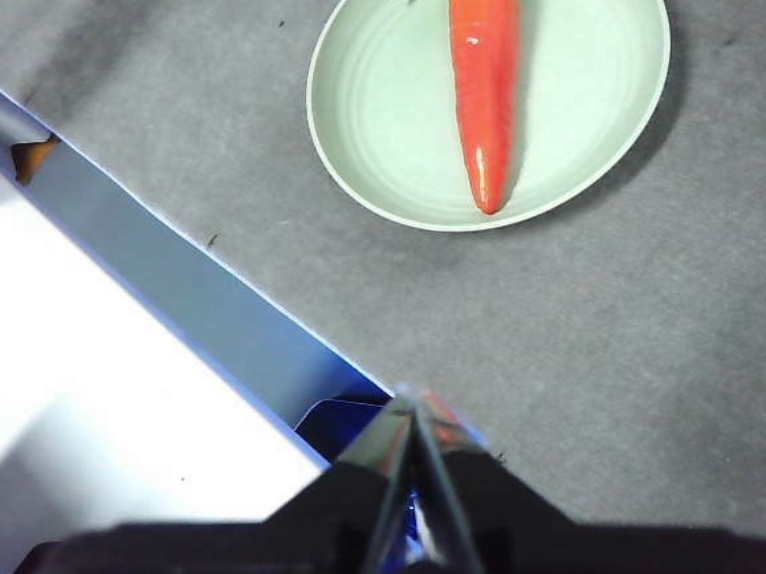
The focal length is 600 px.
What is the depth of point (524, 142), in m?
0.329
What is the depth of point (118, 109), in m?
0.420
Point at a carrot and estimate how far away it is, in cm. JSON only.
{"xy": [481, 0], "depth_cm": 31.7}
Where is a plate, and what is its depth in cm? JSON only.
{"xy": [594, 31], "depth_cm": 33.3}
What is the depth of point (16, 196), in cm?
45.9
